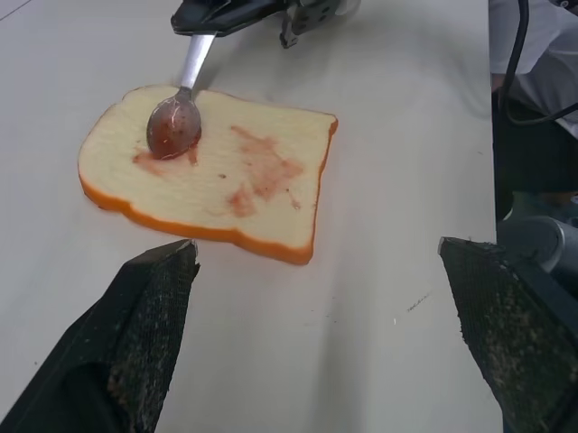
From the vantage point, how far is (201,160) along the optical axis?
20.8 centimetres

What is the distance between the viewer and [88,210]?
0.192 m

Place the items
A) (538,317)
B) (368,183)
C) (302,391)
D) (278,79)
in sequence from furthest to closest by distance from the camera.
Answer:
1. (278,79)
2. (368,183)
3. (302,391)
4. (538,317)

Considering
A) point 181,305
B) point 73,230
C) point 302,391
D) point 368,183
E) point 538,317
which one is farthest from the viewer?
point 368,183

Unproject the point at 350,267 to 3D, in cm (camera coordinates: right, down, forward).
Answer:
(3.3, 2.5, 18.9)

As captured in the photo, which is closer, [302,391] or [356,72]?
[302,391]

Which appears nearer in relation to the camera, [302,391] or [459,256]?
[459,256]

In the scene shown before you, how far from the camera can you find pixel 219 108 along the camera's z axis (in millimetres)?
230

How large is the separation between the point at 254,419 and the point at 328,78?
0.235m

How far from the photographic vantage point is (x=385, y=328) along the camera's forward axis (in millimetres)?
173

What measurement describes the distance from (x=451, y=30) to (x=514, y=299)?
0.349 metres

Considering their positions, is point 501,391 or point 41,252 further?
point 41,252

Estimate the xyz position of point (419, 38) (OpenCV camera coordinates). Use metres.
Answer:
(0.119, -0.165, 0.321)

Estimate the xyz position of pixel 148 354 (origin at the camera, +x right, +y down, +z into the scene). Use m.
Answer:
(-0.026, 0.025, 0.067)

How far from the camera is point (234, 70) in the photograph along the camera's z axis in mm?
267

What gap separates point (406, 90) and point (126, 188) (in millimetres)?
215

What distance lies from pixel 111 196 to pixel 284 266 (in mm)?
97

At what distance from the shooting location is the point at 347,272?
0.188m

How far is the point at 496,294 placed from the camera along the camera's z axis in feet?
0.244

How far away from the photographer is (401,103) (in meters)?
0.268

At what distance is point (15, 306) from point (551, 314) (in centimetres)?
19.9

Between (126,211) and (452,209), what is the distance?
18.7cm

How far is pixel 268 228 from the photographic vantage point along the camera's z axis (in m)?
0.184
